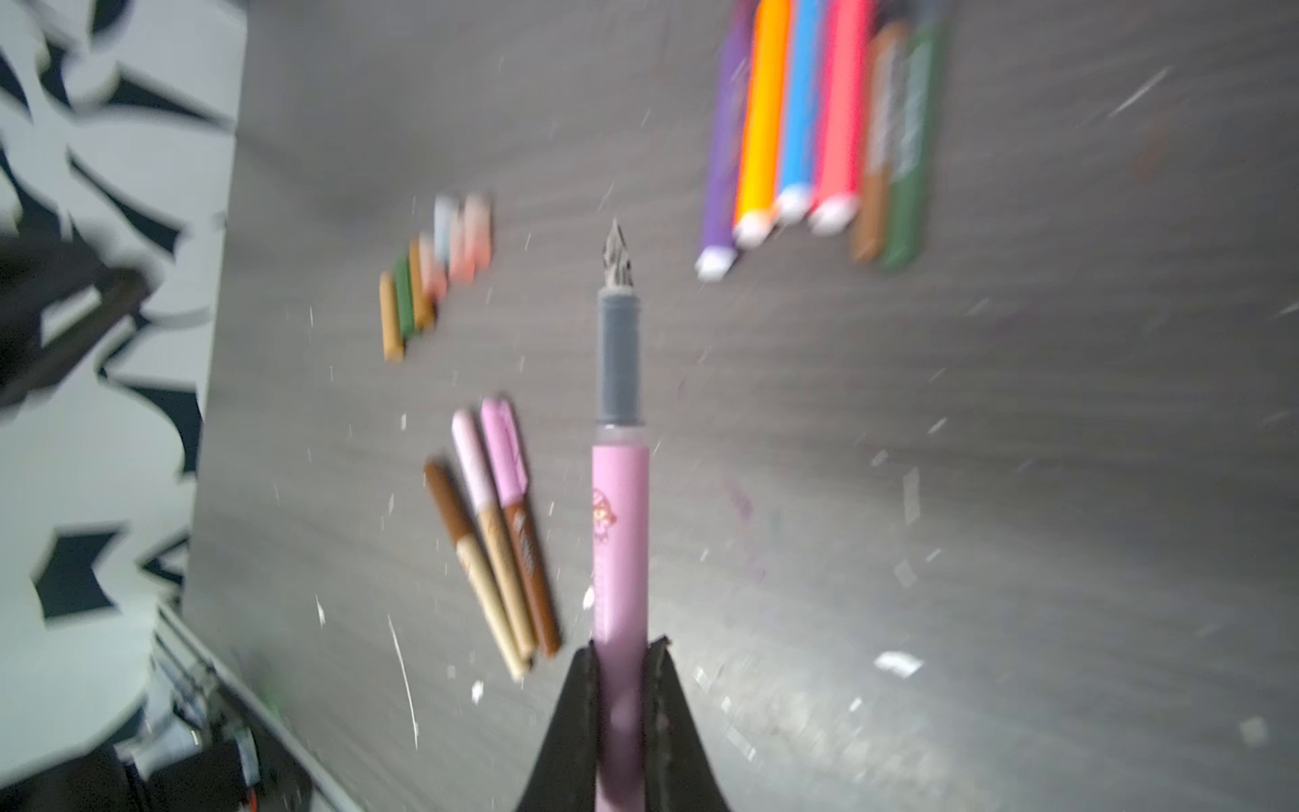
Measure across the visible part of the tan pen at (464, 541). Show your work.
Physical size ≈ 13.6 cm
Opposite edges: (429, 461), (523, 676)
Size in the image = √((523 − 429)² + (676 − 461)²) = 235 px
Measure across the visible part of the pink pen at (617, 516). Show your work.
Physical size ≈ 1.1 cm
Opposite edges: (593, 516), (648, 516)
Size in the image = 648 − 593 = 55 px
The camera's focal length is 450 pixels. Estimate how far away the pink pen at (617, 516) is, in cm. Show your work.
Distance from the camera = focal length × physical size ÷ size in the image = 450 × 1.1 ÷ 55 = 9.0 cm
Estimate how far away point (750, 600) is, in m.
0.19
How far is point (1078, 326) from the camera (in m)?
0.15
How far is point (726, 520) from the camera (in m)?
0.20
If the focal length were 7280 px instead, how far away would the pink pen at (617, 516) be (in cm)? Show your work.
Distance from the camera = focal length × physical size ÷ size in the image = 7280 × 1.1 ÷ 55 = 145.6 cm
